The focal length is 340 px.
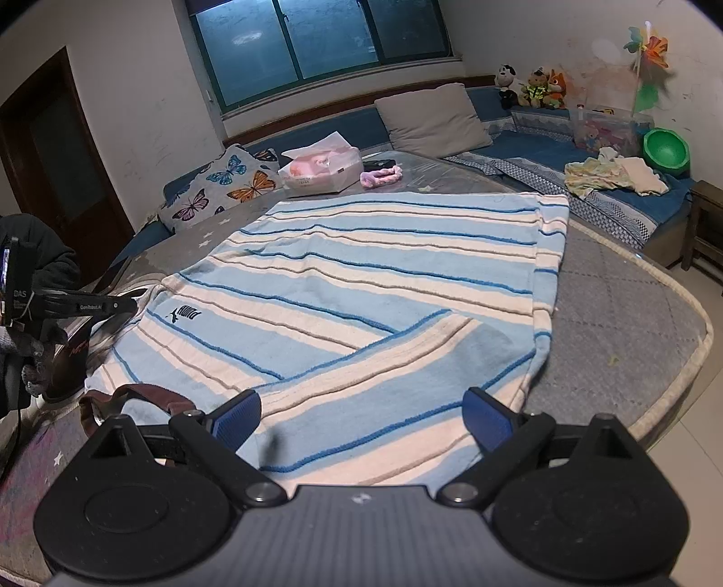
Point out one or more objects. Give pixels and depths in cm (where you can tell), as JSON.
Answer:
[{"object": "brown strap", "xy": [149, 395], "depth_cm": 21.2}, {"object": "grey starred mat", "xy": [610, 316], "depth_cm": 17.6}, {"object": "pink band", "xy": [382, 175]}]

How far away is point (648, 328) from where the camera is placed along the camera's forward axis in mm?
157

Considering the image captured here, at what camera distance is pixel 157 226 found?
1.494 meters

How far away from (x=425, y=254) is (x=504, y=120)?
2.180m

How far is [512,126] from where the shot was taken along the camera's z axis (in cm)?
184.0

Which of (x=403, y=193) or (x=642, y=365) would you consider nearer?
(x=642, y=365)

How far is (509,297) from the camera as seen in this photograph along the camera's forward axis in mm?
207

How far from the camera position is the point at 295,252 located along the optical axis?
1.129ft

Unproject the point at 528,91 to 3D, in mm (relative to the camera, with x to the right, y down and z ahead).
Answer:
(1090, -1436, 1633)

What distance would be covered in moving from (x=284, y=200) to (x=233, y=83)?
2382 millimetres

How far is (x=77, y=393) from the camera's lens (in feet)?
0.881

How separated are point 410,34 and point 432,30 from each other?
22.3cm

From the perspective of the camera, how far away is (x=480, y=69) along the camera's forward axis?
207.0cm

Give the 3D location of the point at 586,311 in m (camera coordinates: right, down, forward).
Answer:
(0.149, -0.001, 0.186)

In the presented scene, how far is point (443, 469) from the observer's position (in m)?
0.131

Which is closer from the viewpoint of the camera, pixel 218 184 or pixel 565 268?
pixel 565 268

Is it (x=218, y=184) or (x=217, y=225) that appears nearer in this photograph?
(x=217, y=225)

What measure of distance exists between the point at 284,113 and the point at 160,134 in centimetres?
98.2
